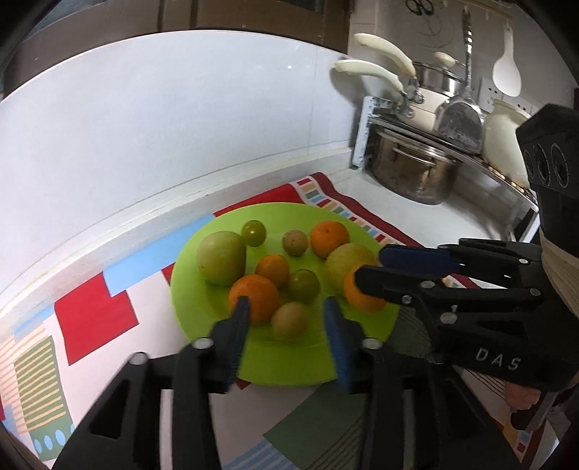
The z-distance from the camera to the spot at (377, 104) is 0.36 m.
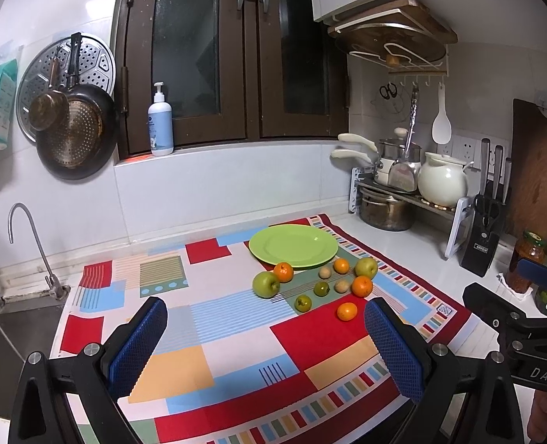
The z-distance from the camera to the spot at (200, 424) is 0.20 m.
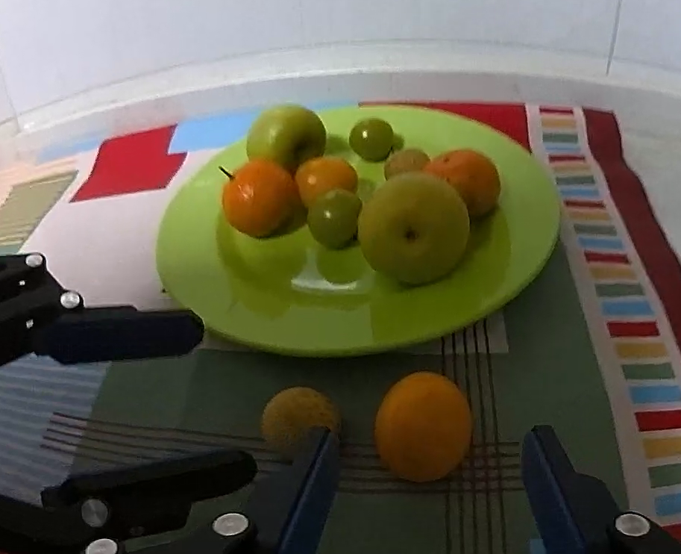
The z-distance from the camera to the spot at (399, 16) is 0.31 m.
